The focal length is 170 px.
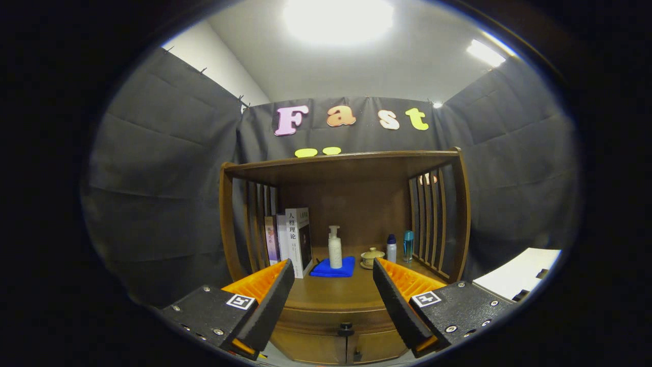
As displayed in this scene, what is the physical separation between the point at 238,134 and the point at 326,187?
96.3 cm

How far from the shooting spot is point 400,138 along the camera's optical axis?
44.26 inches

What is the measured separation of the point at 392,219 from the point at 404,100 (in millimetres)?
1310

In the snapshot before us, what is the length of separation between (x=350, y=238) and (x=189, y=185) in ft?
2.944

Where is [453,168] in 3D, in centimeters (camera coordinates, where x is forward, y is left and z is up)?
(30.6, -29.5, 4.3)

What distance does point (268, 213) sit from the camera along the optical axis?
0.540 m

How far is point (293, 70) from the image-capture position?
185.0cm

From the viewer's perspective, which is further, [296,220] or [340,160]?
[296,220]

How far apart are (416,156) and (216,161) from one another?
109.9 cm

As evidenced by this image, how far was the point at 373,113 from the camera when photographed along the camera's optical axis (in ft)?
3.943

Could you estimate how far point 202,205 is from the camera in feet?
2.519

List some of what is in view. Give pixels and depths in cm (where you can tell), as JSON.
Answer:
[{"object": "dark textured block", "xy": [461, 308]}, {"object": "tabletop", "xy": [331, 290], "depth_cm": 36.8}, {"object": "wooden drawer", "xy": [331, 319]}, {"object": "small square black-and-white marker", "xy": [241, 301], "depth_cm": 5.9}]

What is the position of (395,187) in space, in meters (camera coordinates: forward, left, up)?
(0.627, -0.275, -0.016)

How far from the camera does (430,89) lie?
1.801 metres

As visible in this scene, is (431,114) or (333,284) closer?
(333,284)

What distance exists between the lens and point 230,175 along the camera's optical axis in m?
0.351

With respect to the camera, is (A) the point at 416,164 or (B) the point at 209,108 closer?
(A) the point at 416,164

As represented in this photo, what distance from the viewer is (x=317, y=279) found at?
446mm
